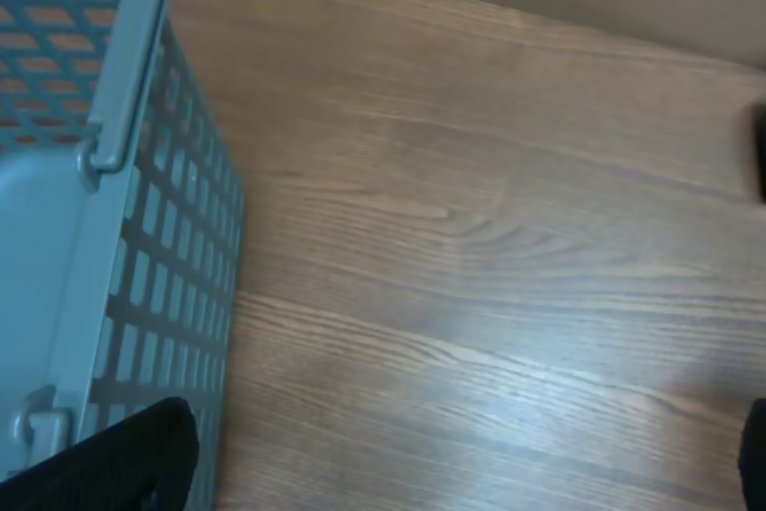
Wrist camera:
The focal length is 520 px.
What left-right shift would put the TCP in line with the grey basket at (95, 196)? Answer in centimetres. No need to be exact.
Answer:
15 left
After going 8 centimeters forward, am I still short of the grey basket?
Answer:
Yes
